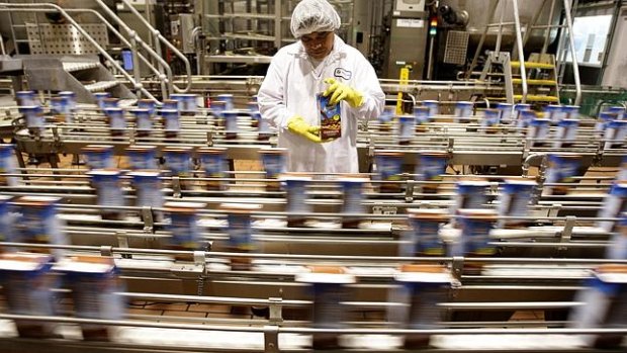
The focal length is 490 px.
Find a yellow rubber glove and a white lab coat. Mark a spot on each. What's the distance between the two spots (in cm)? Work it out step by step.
Yellow rubber glove: pixel (343, 93), depth ≈ 187.1 cm
White lab coat: pixel (300, 100), depth ≈ 210.6 cm
Difference in the image plane ≈ 16.9 cm
Depth difference = 210.6 − 187.1 = 23.5 cm
Straight-line distance = √(difference in the image plane² + depth difference²) = √(16.9² + 23.5²) = 28.9 cm
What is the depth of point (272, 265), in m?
1.277
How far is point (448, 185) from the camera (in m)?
1.726
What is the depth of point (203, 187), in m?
1.680
